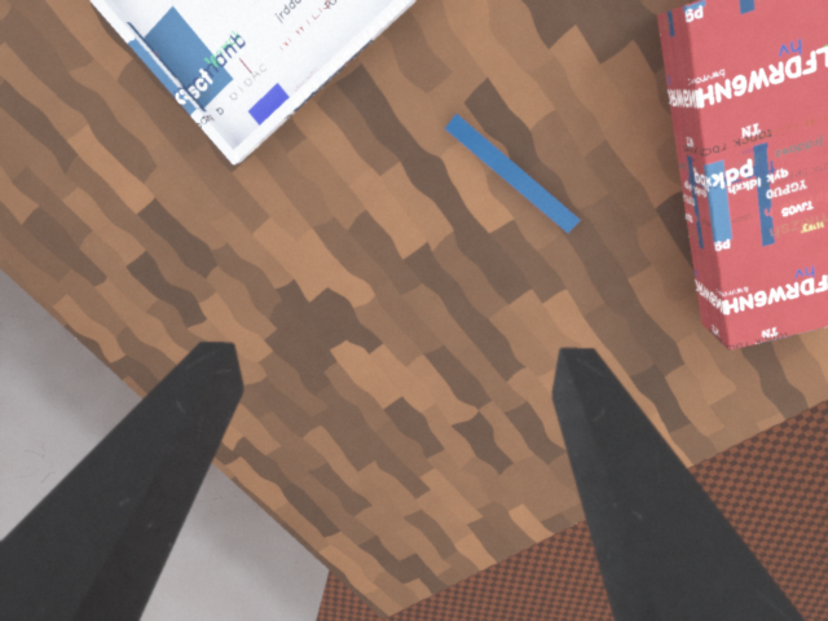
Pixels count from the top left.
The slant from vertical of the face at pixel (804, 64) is 90°.
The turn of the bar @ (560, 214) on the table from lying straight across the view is 38°.
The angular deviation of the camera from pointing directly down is 23°.
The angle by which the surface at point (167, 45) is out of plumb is 90°.
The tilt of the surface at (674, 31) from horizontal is 90°.
